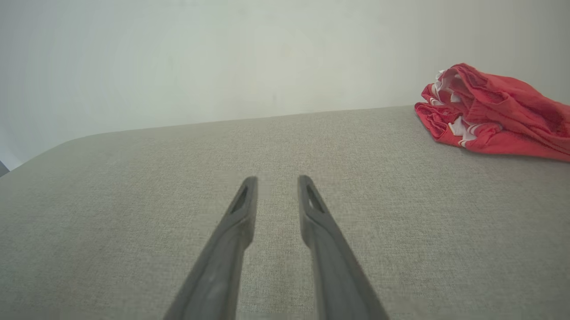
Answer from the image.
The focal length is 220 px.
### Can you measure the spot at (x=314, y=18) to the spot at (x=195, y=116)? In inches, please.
16.9

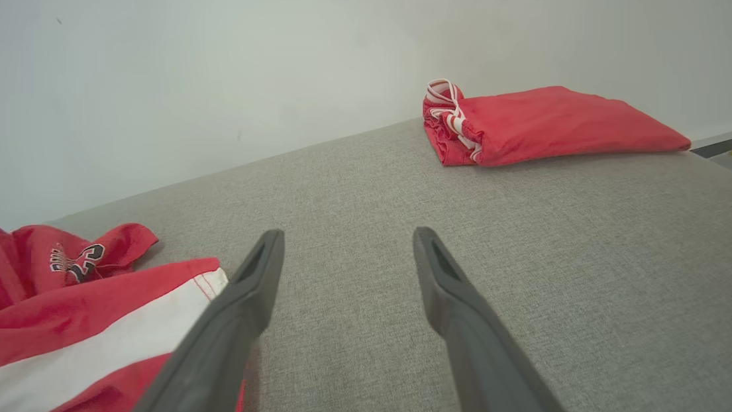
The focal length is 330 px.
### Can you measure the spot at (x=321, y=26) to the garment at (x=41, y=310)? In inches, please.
21.0

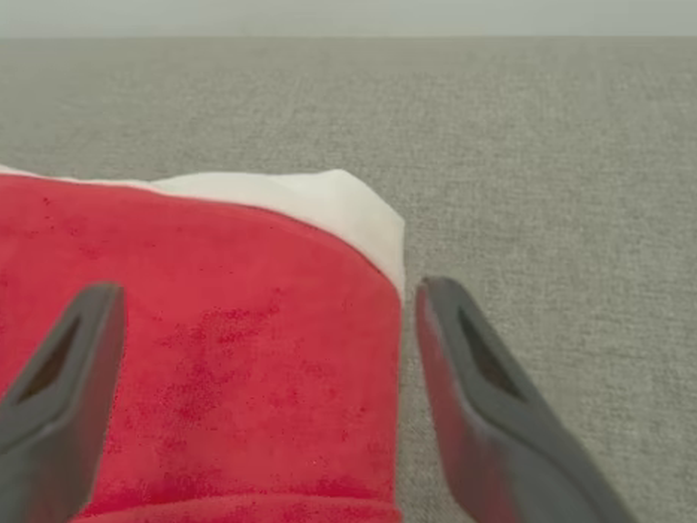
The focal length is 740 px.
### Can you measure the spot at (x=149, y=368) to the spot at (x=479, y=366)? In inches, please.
3.0

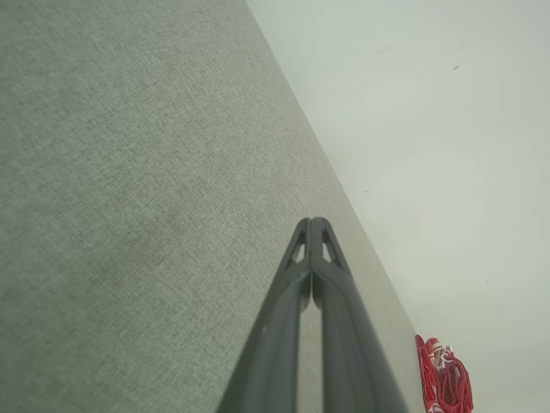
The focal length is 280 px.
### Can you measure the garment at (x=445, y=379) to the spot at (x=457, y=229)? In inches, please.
14.0

